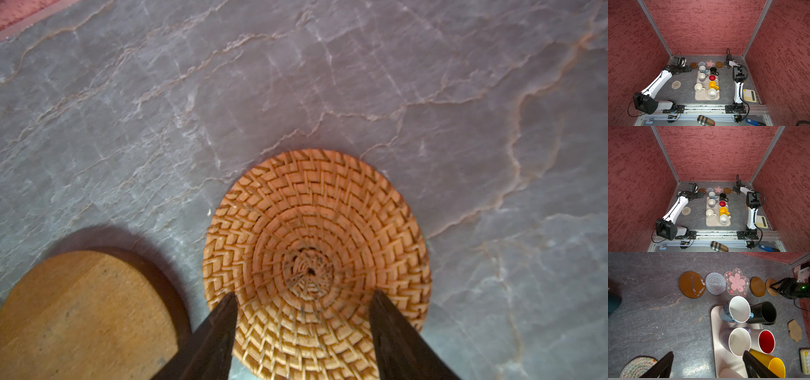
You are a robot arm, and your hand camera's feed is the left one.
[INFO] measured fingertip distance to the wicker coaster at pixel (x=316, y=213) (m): 0.039
